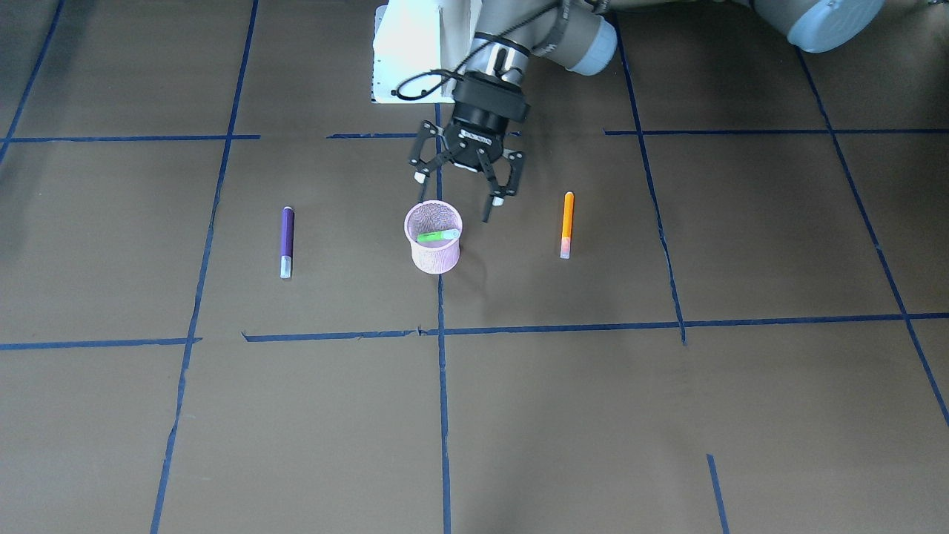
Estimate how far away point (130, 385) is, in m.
0.779
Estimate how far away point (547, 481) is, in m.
0.748
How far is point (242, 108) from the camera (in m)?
1.000
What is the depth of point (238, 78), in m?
1.022
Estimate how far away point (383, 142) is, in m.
0.978
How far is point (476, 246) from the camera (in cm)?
89.5
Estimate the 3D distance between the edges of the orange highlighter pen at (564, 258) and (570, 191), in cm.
13.4
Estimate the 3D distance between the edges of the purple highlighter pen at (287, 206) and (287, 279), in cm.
13.3
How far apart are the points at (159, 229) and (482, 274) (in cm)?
56.4
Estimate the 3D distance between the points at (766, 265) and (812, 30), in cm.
38.3
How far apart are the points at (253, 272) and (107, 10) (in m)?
0.722
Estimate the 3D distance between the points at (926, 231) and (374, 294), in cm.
102.5
